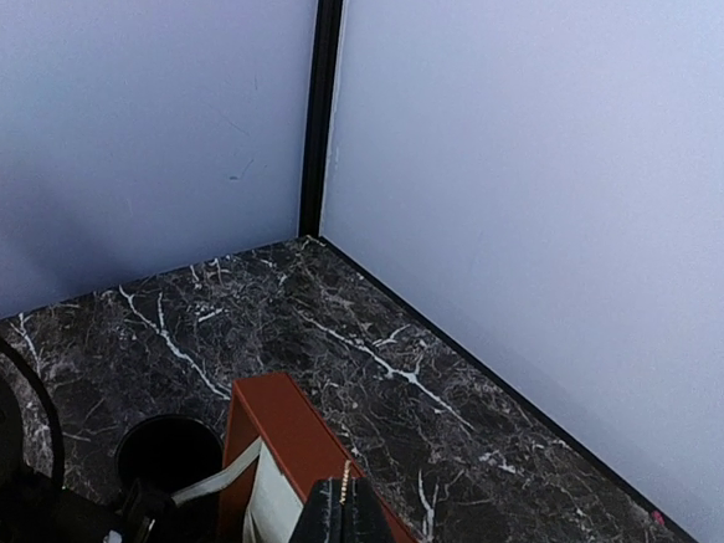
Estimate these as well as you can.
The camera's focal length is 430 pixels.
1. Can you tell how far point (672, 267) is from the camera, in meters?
0.341 m
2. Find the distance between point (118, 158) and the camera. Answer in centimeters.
52.6 cm
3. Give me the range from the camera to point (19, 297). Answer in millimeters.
501 mm
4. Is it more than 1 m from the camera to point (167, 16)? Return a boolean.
false
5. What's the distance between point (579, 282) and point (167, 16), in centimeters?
61.9 cm
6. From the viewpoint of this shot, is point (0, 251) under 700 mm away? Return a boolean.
true
